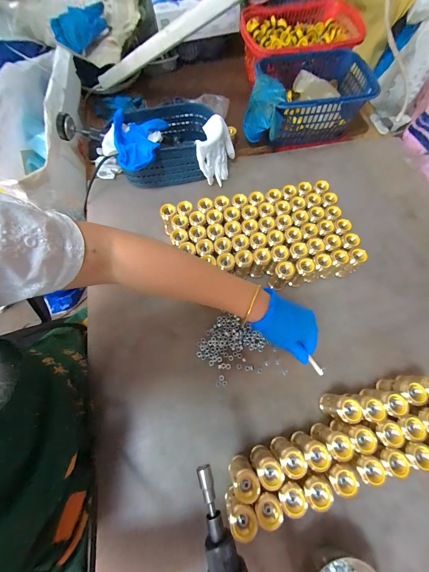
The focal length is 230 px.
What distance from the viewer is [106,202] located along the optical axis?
0.503 meters

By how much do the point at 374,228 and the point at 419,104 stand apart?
1.327 ft

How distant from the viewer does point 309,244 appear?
40.2 cm

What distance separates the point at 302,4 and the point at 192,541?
107.2cm

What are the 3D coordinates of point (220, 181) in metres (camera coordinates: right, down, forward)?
(0.013, -0.237, 0.511)

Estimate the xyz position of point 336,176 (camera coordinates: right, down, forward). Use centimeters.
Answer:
(27.6, -24.7, 51.0)

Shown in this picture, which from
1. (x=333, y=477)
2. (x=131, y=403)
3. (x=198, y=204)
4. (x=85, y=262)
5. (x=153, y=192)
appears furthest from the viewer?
(x=153, y=192)

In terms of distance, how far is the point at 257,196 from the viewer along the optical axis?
43.8 cm

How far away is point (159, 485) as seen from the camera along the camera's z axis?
1.018ft

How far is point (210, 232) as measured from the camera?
1.358ft

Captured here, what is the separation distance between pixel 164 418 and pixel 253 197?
416 millimetres

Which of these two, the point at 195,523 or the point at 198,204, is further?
the point at 198,204

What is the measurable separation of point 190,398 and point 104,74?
0.777 metres

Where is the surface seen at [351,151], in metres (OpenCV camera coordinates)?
(0.322, -0.315, 0.527)

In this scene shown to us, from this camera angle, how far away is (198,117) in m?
0.513

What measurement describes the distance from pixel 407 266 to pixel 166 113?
593 mm

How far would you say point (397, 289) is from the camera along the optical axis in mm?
395

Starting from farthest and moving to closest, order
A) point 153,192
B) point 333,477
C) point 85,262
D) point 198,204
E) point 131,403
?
point 153,192 > point 198,204 > point 131,403 > point 333,477 > point 85,262

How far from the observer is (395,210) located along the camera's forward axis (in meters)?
0.474

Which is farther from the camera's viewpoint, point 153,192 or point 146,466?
point 153,192

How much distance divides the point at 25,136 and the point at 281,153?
598mm

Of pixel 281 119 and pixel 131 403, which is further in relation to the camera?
pixel 281 119

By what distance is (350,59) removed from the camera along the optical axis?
1.696ft
